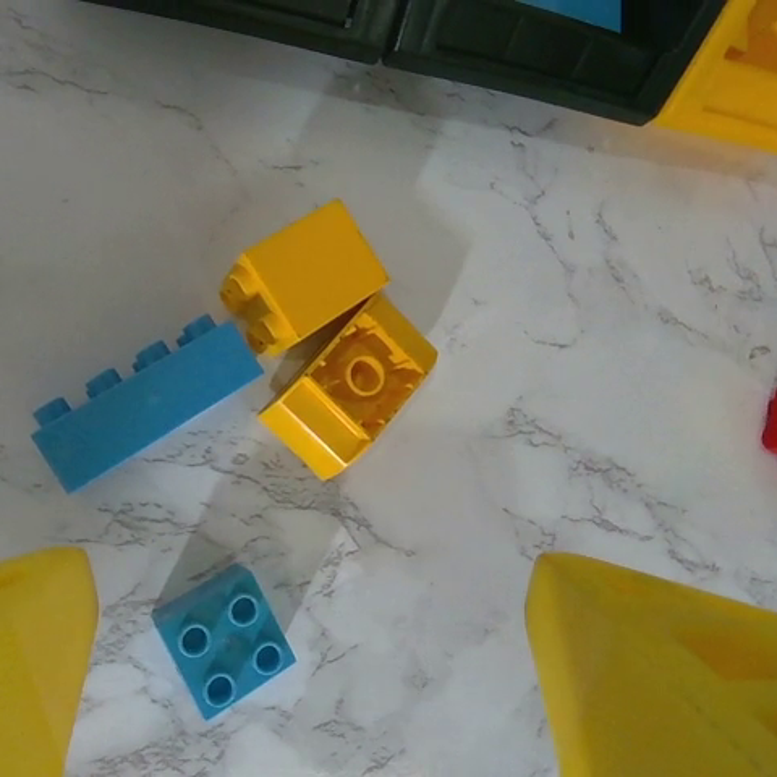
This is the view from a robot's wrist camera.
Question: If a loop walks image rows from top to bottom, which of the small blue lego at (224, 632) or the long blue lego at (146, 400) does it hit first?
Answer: The long blue lego.

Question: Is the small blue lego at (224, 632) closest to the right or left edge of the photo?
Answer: Left.

